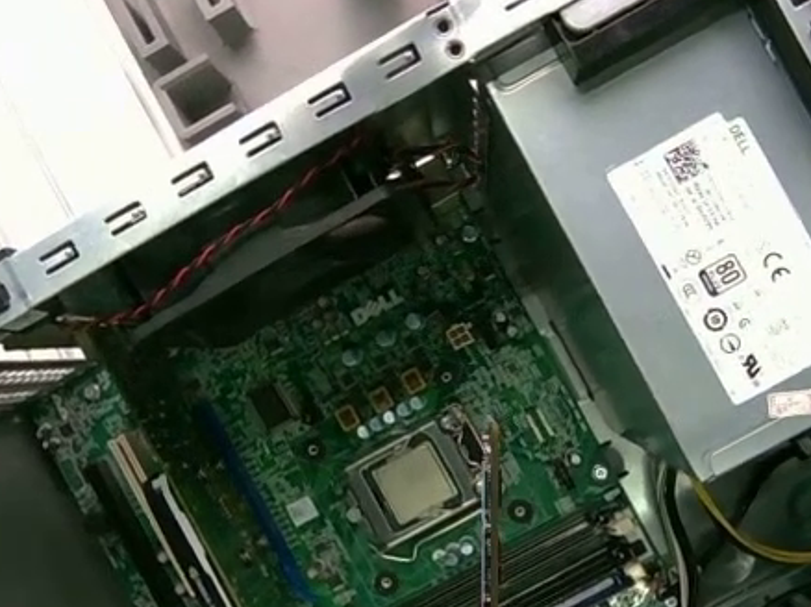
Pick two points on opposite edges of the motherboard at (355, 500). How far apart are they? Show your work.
True size ≈ 24.2 cm
Edge pixels: (130, 594), (578, 409)
Apparent size = √((578 - 130)² + (594 - 409)²) = 485 px
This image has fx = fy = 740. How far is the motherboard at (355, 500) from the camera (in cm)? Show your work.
Distance from the camera = focal length · true size / apparent size = 740 · 24.2 / 485 = 36.9 cm
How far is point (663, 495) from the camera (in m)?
0.351
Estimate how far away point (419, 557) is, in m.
0.361
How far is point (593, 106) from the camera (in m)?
0.212
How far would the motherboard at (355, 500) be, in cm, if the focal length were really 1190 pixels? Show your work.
Distance from the camera = focal length · true size / apparent size = 1190 · 24.2 / 485 = 59.4 cm
